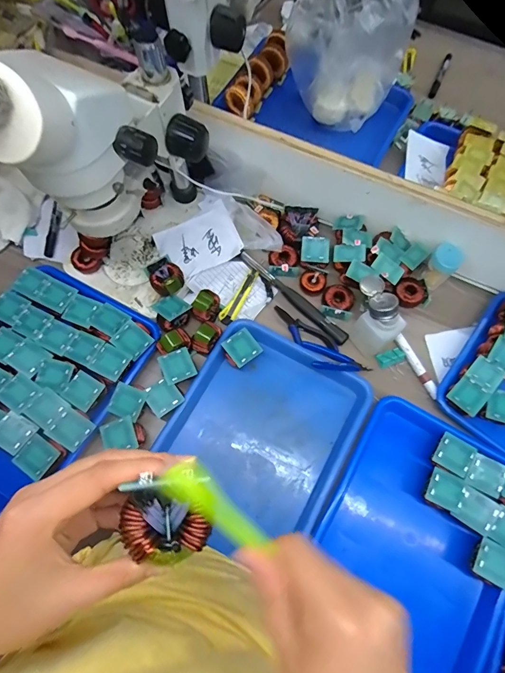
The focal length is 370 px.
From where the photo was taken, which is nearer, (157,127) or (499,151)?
(157,127)

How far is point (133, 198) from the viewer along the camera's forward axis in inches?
18.79

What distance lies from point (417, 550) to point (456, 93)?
937 mm

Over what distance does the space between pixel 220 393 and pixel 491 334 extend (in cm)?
44.3

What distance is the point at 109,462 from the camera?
0.193 metres

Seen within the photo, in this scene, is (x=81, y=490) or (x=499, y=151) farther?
(x=499, y=151)

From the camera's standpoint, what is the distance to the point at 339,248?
2.012 ft

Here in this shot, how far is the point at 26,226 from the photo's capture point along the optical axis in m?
0.655

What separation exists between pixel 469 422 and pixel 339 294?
0.923 feet

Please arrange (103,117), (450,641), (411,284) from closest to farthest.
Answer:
(103,117)
(450,641)
(411,284)

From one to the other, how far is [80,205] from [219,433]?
34.7 centimetres

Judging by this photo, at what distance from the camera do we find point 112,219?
0.468 metres

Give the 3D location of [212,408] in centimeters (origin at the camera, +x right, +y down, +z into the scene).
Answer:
(-6.0, 11.2, 55.8)

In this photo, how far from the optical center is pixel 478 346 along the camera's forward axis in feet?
1.883

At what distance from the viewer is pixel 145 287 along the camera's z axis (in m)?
0.609

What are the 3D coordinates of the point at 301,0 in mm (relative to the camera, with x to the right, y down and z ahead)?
(85, -578, 660)

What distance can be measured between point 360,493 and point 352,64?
705 millimetres

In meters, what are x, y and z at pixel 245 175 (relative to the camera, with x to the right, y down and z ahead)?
(-0.010, -0.263, 0.621)

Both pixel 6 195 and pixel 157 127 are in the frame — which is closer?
pixel 157 127

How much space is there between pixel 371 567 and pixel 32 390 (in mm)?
540

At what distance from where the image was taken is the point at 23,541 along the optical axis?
176mm

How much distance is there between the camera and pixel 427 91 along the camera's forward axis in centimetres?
81.6

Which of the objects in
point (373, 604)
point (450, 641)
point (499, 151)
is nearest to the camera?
point (373, 604)
